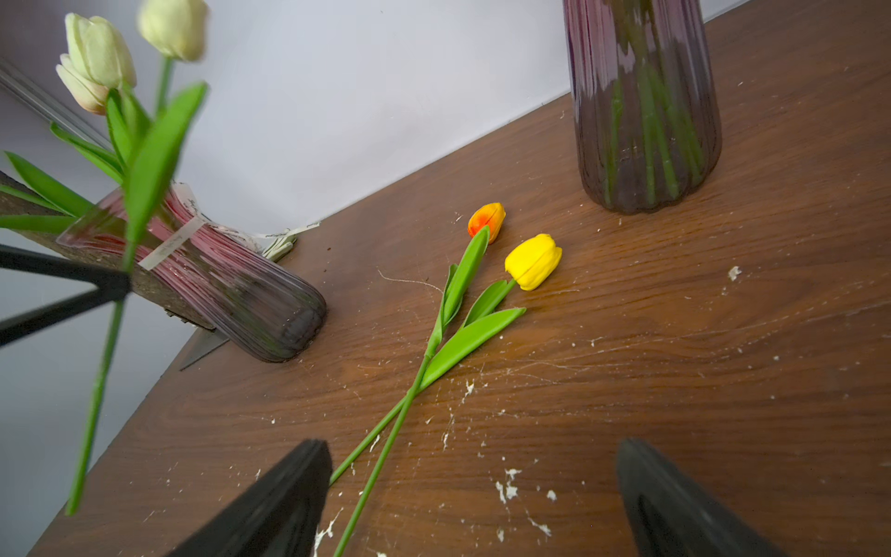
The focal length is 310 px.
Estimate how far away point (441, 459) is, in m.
0.216
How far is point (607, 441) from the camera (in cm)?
17.5
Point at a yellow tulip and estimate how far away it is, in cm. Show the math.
Location: (533, 260)
Edges: (513, 278), (554, 242)
Apparent size = √((554 - 513)² + (278 - 242)²) = 55 px
True size ≈ 4.2 cm
Depth = focal length · true size / apparent size = 310 · 4.2 / 55 = 23.7 cm
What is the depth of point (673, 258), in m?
0.221
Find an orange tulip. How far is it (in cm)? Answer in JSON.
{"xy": [490, 215], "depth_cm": 32.7}
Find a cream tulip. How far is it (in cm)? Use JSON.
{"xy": [97, 47], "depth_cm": 24.2}
